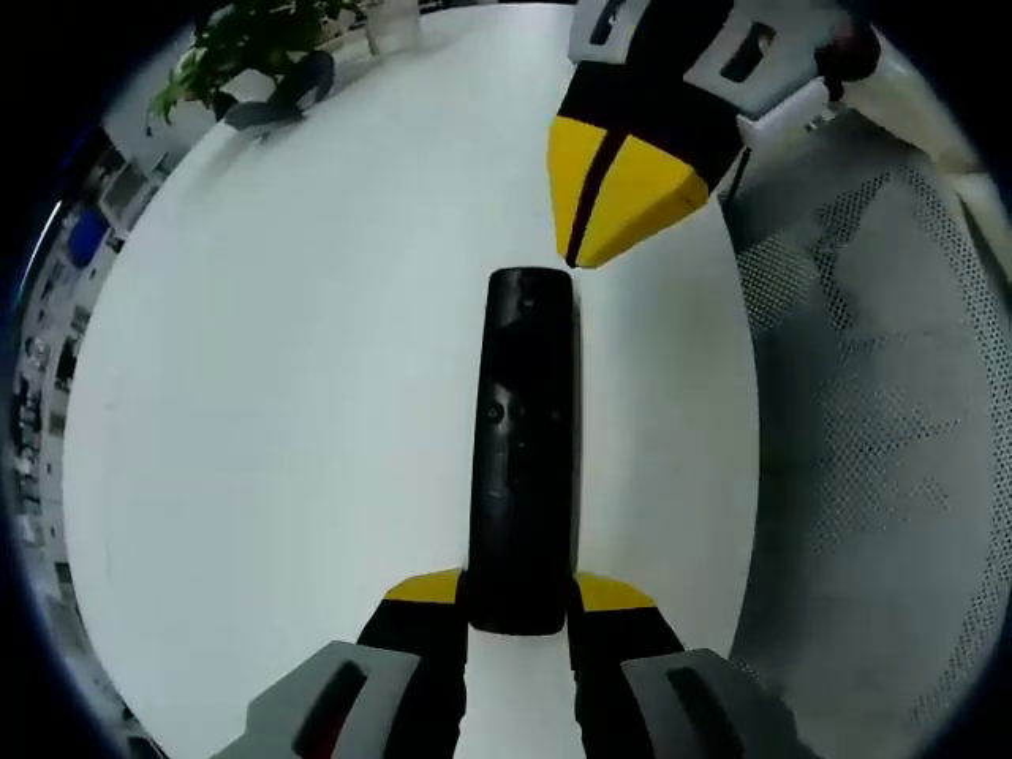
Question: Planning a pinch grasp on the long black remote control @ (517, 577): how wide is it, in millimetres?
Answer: 39 mm.

